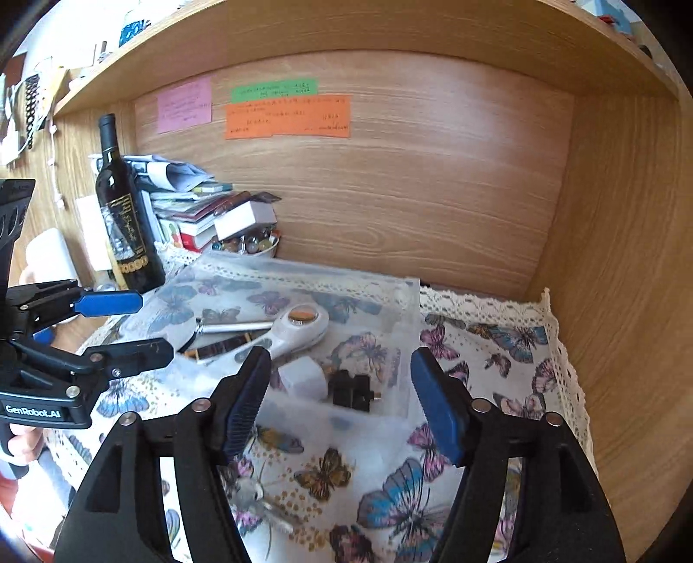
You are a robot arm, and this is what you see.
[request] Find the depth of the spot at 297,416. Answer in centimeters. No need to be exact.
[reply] 21 centimeters.
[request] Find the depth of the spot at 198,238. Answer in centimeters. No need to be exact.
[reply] 36 centimeters.
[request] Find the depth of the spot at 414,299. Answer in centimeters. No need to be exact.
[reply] 34 centimeters.
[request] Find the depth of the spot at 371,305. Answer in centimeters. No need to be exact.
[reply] 34 centimeters.
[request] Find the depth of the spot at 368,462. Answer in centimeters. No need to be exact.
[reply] 18 centimeters.
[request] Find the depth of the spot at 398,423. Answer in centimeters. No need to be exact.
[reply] 21 centimeters.
